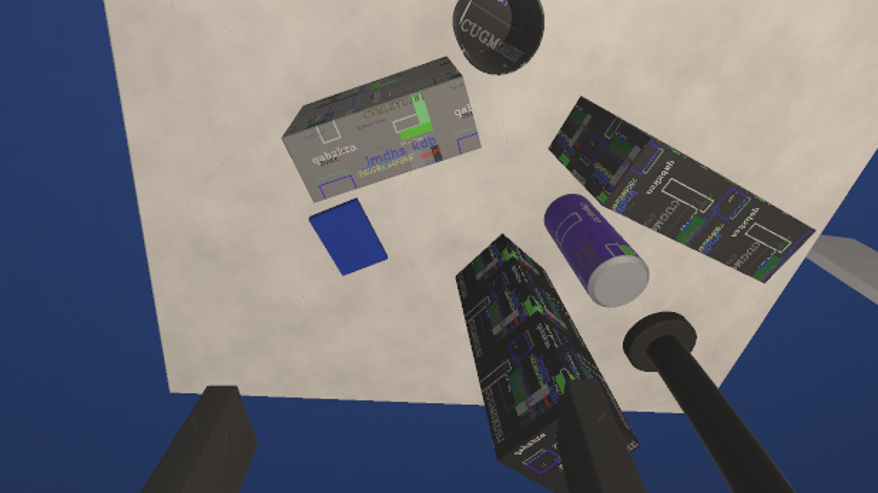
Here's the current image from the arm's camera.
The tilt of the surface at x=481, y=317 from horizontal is 90 degrees.
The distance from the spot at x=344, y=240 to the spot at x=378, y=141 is 16.6 cm.
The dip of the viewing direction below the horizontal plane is 59 degrees.
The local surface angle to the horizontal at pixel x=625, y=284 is 0 degrees.
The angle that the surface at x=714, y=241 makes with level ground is 0 degrees.
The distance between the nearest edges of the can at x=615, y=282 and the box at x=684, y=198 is 2.6 cm.
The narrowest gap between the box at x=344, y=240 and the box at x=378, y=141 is 4.5 cm.
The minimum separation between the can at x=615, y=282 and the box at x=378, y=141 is 13.4 cm.
